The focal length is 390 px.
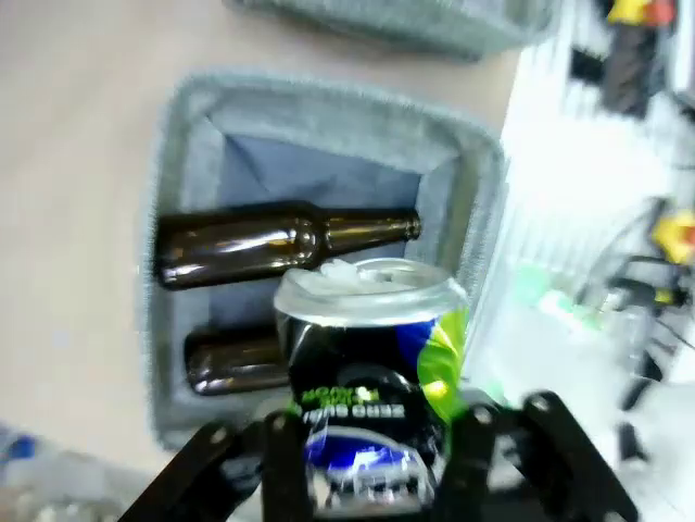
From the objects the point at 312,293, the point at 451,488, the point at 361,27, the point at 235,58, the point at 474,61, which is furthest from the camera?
the point at 474,61

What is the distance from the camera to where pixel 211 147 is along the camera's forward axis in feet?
0.896

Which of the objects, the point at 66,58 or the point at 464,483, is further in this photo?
the point at 66,58

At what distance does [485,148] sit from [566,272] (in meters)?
0.372

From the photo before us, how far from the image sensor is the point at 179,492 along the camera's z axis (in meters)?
0.079

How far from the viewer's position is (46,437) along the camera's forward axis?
335 mm

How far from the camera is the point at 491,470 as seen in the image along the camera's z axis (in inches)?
3.18

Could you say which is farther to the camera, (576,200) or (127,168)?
(576,200)

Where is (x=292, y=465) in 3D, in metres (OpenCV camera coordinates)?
(-0.014, 0.049, 0.088)

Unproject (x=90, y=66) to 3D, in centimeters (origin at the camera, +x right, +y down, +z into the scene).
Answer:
(-21.4, -16.5, 24.4)

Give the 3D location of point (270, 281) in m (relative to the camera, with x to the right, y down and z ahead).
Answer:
(-0.064, 0.012, 0.316)

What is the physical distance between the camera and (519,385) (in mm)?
481

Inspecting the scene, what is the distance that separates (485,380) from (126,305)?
485 mm

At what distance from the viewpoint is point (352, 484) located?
9.5 cm

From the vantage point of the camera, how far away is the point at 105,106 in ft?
0.845

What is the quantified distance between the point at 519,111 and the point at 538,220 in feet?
0.489

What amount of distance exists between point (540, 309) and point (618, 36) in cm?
40.3

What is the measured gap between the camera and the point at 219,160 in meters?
0.279

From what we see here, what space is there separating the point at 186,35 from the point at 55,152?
0.490 feet

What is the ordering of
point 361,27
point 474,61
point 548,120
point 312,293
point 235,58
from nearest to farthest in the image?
point 312,293
point 361,27
point 235,58
point 474,61
point 548,120

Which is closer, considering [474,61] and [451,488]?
[451,488]

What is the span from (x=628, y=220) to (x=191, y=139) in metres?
0.618

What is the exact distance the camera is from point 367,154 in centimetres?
29.3
